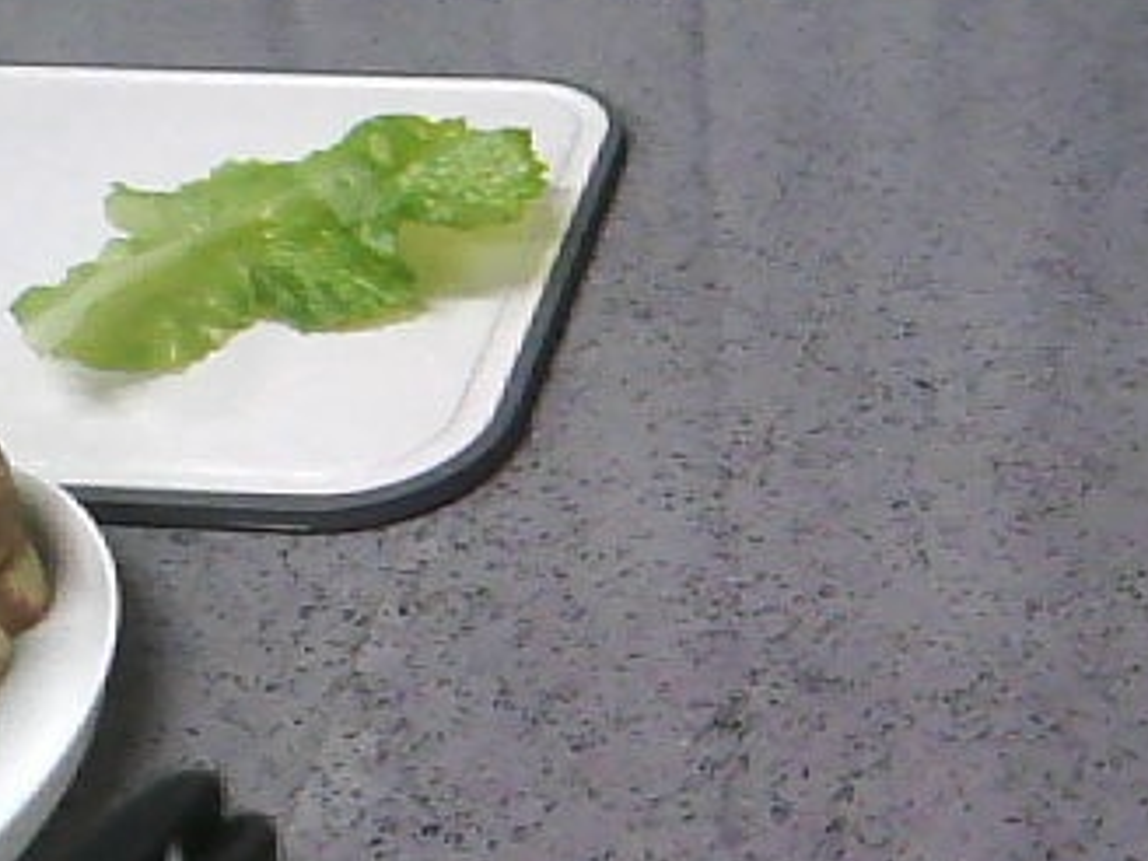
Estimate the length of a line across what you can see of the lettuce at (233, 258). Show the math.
Physical size ~ 14.9 cm
Edge pixels: (16, 316), (547, 176)
Size in pixels = sqrt((547 - 16)**2 + (316 - 176)**2) = 549 px
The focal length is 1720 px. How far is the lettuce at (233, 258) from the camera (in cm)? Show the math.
Depth = focal length * physical size / size in pixels = 1720 * 14.9 / 549 = 46.7 cm
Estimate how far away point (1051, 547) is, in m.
0.40
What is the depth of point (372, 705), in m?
0.37
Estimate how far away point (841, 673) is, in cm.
37.3
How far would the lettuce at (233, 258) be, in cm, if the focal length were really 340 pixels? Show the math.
Depth = focal length * physical size / size in pixels = 340 * 14.9 / 549 = 9.2 cm
